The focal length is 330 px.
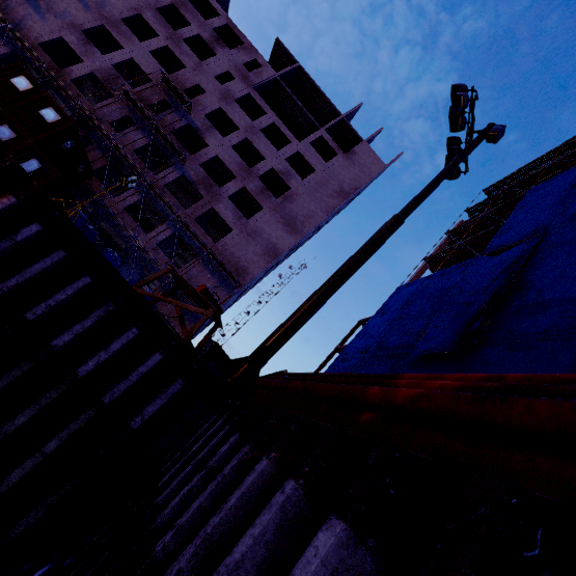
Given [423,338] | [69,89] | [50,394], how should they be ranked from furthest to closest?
1. [69,89]
2. [423,338]
3. [50,394]

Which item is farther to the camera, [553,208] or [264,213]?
[264,213]

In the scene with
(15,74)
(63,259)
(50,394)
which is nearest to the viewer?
(50,394)

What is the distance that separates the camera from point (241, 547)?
1.57 meters

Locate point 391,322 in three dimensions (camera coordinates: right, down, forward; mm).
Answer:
(6671, 2158, 20977)

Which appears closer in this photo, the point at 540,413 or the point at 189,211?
the point at 540,413

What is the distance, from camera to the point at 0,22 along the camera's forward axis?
28.7m

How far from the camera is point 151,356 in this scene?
496cm

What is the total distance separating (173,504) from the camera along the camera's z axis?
2775mm

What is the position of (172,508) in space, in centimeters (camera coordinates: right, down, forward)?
(-92, 176, 276)

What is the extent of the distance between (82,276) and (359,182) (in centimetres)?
3667

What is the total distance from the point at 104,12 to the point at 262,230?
2574 cm

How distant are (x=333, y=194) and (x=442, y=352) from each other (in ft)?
86.7

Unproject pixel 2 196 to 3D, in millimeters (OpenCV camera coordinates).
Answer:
(-4018, -1300, 4885)

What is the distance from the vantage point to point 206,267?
29750 mm

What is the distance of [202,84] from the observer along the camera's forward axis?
3393cm

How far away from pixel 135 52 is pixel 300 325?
37.9 meters

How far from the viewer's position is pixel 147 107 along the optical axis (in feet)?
103

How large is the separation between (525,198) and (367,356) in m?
15.1

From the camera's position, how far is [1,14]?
2918 centimetres

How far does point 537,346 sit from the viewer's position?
10.0 m

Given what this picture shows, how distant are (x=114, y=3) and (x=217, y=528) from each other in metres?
45.6

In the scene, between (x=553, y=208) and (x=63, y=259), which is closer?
(x=63, y=259)
